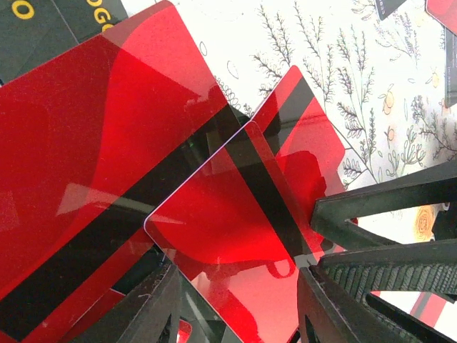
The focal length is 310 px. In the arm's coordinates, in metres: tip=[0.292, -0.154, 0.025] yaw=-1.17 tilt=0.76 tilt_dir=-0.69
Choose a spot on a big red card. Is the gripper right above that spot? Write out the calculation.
Big red card: at (448, 13)
Spot straight below the gripper: (212, 267)
Gap right in the picture ≈ 0.202 m
Gap up in the picture ≈ 0.128 m
Picture right, in the arm's axes = (cos(yaw), sin(yaw)) = (cos(-1.17), sin(-1.17)) = (0.390, -0.921)
Picture up, in the arm's axes = (-sin(yaw), cos(yaw)) = (0.921, 0.390)
Move = gap right × picture right + gap up × picture up = 0.202 × (0.390, -0.921) + 0.128 × (0.921, 0.390) = (0.197, -0.136) m
Target = tip + move = (0.292, -0.154) + (0.197, -0.136) = (0.489, -0.290) m
Length of the move = √(0.197² + (-0.136)²) = 0.239 m
Lined up (within 0.02 m)? 0.239 ≥ 0.02, so no
